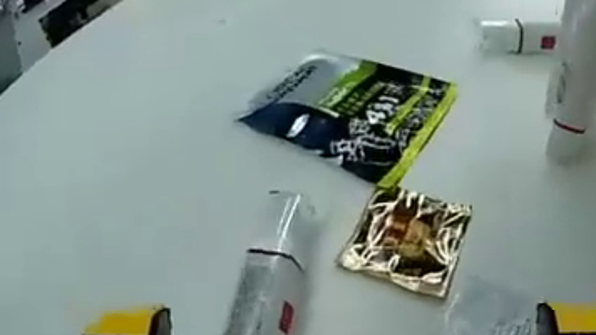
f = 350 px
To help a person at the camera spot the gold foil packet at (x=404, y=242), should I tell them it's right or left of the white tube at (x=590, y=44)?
Left.
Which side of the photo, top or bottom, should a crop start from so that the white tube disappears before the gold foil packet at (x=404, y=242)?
Top.
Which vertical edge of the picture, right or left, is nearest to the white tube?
Right.
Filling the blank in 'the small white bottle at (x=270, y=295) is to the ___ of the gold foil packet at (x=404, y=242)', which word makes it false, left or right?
Right.
